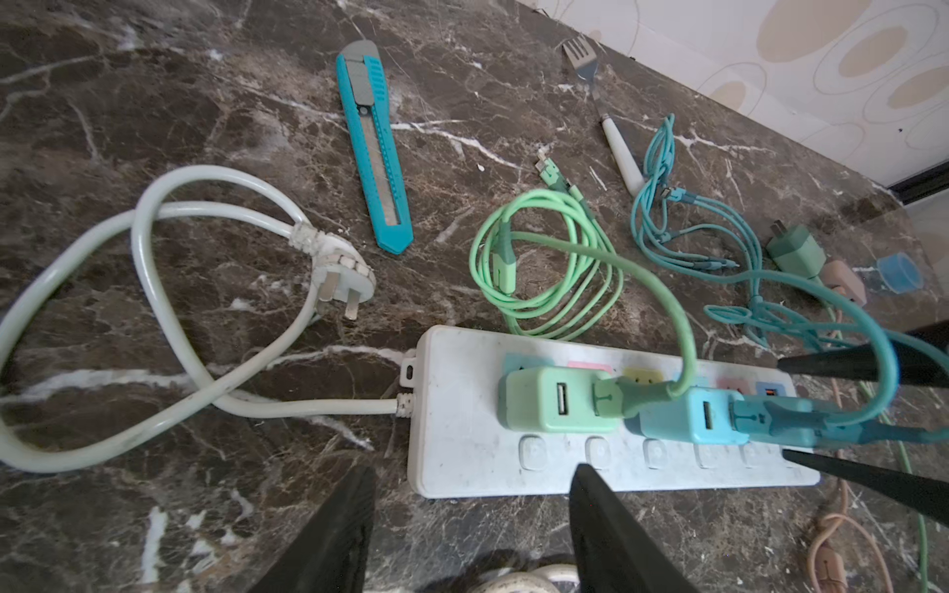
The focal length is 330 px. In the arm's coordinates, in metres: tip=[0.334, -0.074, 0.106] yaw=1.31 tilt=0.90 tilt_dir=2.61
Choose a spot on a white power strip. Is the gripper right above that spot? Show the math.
White power strip: pixel (469, 458)
Going straight down, the gripper lands at: (417, 471)
Offset right in the picture ≈ 0.025 m
Offset up in the picture ≈ 0.005 m
Picture right, in the arm's axes = (cos(yaw), sin(yaw)) = (cos(1.31), sin(1.31)) = (0.258, 0.966)
Picture up, in the arm's axes = (-sin(yaw), cos(yaw)) = (-0.966, 0.258)
Move = offset right × picture right + offset up × picture up = 0.025 × (0.258, 0.966) + 0.005 × (-0.966, 0.258) = (0.002, 0.025) m
Target = tip + move = (0.334, -0.074) + (0.002, 0.025) = (0.336, -0.049) m
Length of the move = √(0.002² + 0.025²) = 0.025 m
Lined up (within 0.02 m)? 0.025 ≥ 0.02, so no
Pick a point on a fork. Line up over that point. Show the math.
Fork: pixel (578, 50)
Going straight down, the gripper lands at: (417, 471)
Offset right in the picture ≈ 0.148 m
Offset up in the picture ≈ 0.359 m
Picture right, in the arm's axes = (cos(yaw), sin(yaw)) = (cos(1.31), sin(1.31)) = (0.258, 0.966)
Picture up, in the arm's axes = (-sin(yaw), cos(yaw)) = (-0.966, 0.258)
Move = offset right × picture right + offset up × picture up = 0.148 × (0.258, 0.966) + 0.359 × (-0.966, 0.258) = (-0.309, 0.236) m
Target = tip + move = (0.334, -0.074) + (-0.309, 0.236) = (0.025, 0.162) m
Length of the move = √((-0.309)² + 0.236²) = 0.389 m
Lined up to begin with (within 0.02 m)? 0.389 ≥ 0.02, so no
